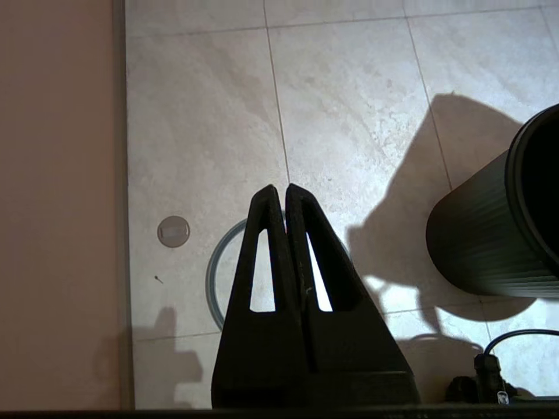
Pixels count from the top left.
Give me the range from the camera to the spot at pixel (544, 378). Reply in plain English.
The range from the camera to the spot at pixel (544, 378) is 67 centimeters.

Give me the range from the camera to the black bin @ (492, 233). Reply in plain English.
The range from the camera to the black bin @ (492, 233) is 51 centimeters.

Give me the range from the camera to the spot at pixel (148, 224). Reply in plain English.
The range from the camera to the spot at pixel (148, 224) is 68 centimeters.

